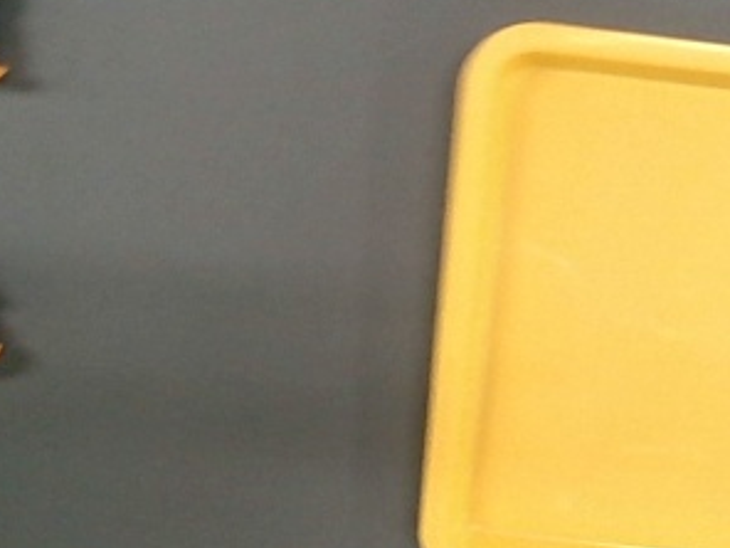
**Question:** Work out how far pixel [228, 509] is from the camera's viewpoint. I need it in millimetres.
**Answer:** 621 mm.

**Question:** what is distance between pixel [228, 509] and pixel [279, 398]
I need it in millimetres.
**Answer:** 85 mm.

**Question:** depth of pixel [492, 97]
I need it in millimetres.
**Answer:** 495 mm.

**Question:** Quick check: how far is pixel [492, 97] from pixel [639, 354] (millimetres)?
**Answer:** 174 mm.

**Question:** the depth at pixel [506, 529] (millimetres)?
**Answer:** 587 mm.

